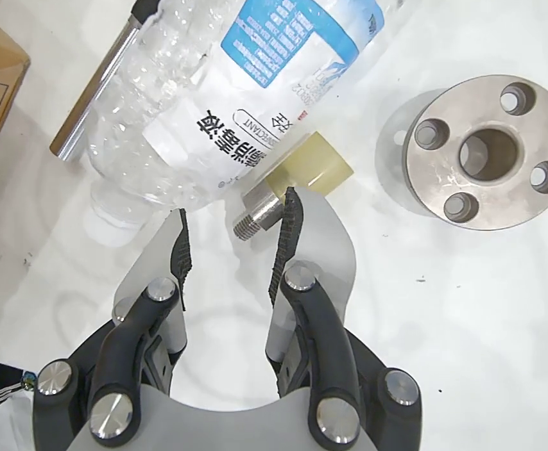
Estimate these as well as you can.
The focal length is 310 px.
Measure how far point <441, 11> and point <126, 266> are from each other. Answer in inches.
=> That's roughly 8.7 in.
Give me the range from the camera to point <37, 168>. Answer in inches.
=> I'd say 7.5 in.
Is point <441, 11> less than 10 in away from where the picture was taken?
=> yep
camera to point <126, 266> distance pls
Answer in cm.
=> 19.0 cm from the camera.
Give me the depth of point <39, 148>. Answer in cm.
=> 18.6 cm or so.
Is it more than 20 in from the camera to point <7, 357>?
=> nope
